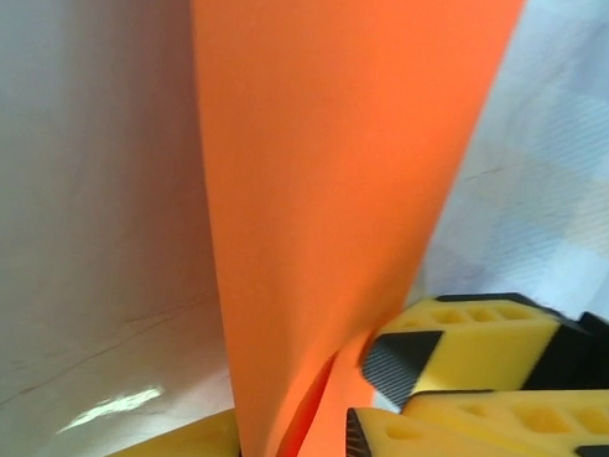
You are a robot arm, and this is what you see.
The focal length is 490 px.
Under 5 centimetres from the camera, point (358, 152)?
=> no
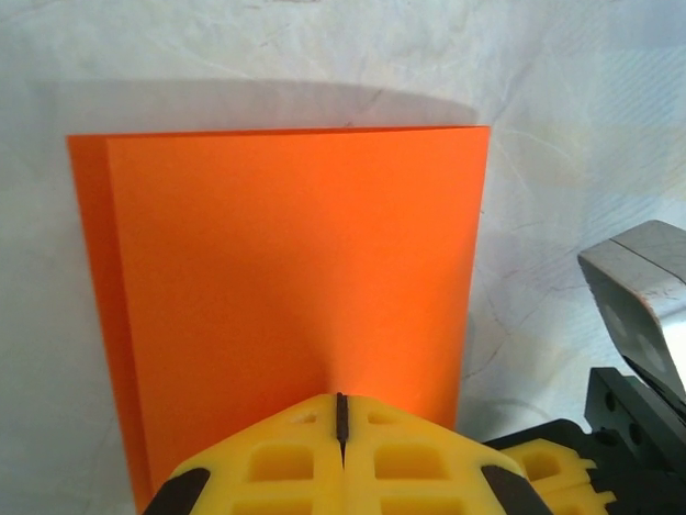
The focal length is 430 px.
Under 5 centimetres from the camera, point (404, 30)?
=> no
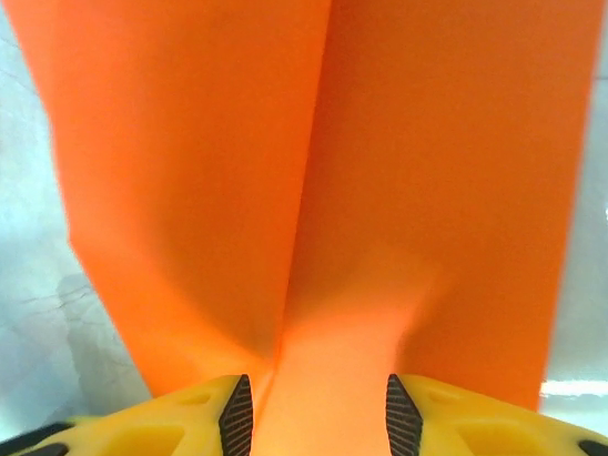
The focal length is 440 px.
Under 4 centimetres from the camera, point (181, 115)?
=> no
